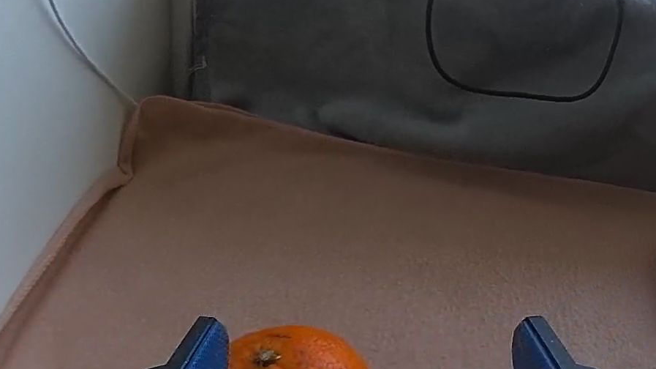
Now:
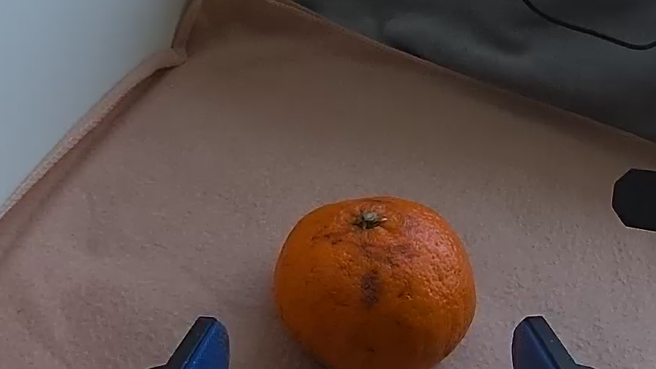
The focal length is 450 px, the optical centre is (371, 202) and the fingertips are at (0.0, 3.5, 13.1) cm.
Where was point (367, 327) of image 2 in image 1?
out of view
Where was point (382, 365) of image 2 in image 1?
out of view
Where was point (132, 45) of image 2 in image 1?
[76, 175]
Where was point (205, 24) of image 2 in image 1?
[145, 138]
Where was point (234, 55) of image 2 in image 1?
[176, 165]
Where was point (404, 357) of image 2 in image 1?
out of view
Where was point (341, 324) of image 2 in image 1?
out of view
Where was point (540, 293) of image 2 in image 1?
out of view
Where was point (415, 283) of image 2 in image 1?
out of view
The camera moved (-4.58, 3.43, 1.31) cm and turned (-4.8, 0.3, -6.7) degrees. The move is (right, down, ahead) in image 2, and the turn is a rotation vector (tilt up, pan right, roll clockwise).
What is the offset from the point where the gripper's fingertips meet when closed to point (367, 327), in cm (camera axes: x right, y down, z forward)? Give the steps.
In image 1: out of view, so can't triangulate
Depth by eye ~ 13.4 cm
Right of the camera = (x - centre x) * depth / focal length = (367 - 371) * 13.4 / 450 = -0.1 cm
Down from the camera = (y - centre y) * depth / focal length = (327 - 202) * 13.4 / 450 = 3.7 cm
Offset = (right, down, depth) - fingertips = (-0.1, 3.7, 13.4) - (0.0, 3.5, 13.1) = (-0.1, 0.2, 0.3) cm
Between the fingers? yes
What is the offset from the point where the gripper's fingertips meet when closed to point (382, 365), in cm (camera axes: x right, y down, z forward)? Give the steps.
In image 1: out of view, so can't triangulate
Depth by eye ~ 14.0 cm
Right of the camera ~ 0.4 cm
Down from the camera ~ 5.3 cm
Offset = (right, down, depth) - fingertips = (0.4, 5.3, 14.0) - (0.0, 3.5, 13.1) = (0.4, 1.8, 0.9) cm
Between the fingers? no
